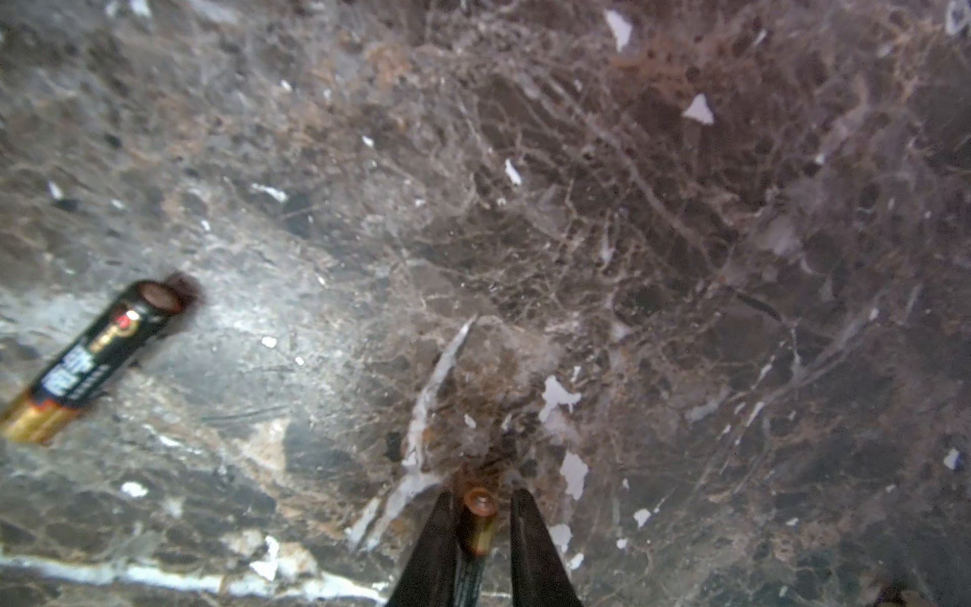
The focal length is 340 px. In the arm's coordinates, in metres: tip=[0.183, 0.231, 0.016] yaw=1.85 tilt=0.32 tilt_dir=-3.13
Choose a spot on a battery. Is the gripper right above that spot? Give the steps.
Battery: pixel (479, 531)
Going straight down, the gripper lands at: (477, 509)
Error right in the image ≈ 0.000 m
Error up in the image ≈ -0.004 m
Image right, in the arm's axes = (cos(yaw), sin(yaw)) = (cos(1.85), sin(1.85)) = (-0.276, 0.961)
Image up, in the arm's axes = (-sin(yaw), cos(yaw)) = (-0.961, -0.276)
Move = error right × image right + error up × image up = 0.000 × (-0.276, 0.961) + (-0.004) × (-0.961, -0.276) = (0.004, 0.001) m
Goal = tip + move = (0.183, 0.231) + (0.004, 0.001) = (0.187, 0.232) m
Distance to move = √(0.004² + 0.001²) = 0.004 m
Lined up (within 0.02 m)? 0.004 < 0.02, so yes
